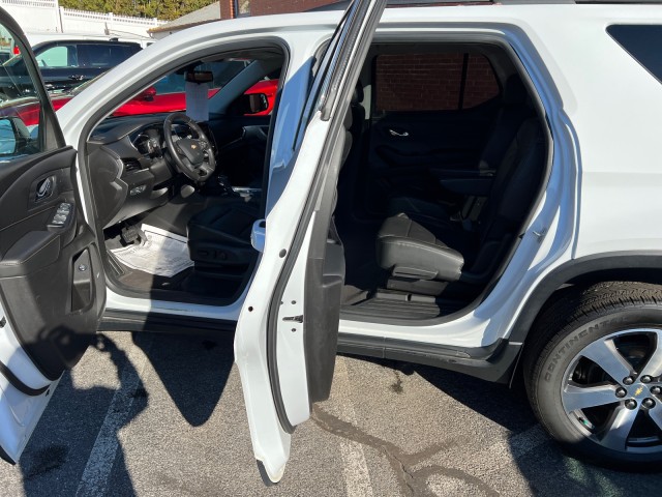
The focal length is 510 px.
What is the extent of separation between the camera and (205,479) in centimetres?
197

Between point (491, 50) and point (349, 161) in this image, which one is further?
point (349, 161)

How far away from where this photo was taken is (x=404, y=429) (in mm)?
2227

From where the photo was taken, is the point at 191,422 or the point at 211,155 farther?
the point at 211,155

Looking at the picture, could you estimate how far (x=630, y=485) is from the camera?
6.46 feet

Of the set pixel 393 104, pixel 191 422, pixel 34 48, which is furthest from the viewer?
pixel 34 48

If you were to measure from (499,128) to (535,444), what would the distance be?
201 centimetres

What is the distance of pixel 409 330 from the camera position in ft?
6.77

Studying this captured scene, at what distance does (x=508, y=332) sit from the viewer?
194 centimetres

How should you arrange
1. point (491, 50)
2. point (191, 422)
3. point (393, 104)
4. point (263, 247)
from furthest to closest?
point (393, 104), point (491, 50), point (191, 422), point (263, 247)

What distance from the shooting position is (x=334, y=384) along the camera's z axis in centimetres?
249

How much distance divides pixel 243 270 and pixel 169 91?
4801 mm

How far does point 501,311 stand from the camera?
194 centimetres

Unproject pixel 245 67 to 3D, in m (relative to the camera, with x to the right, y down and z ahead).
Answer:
(-0.65, -1.37, 3.89)

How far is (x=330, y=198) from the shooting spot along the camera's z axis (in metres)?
1.64

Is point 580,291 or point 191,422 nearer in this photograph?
point 580,291

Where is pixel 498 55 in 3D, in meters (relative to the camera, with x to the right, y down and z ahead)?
(0.97, -1.12, 2.96)

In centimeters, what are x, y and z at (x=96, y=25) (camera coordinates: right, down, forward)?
(-992, -943, 2164)

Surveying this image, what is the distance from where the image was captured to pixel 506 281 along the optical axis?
6.25ft

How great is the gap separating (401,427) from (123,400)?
1.28 meters

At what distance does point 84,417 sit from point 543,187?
2115mm

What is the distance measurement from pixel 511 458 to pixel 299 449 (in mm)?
867

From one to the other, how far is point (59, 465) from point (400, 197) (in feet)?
7.49
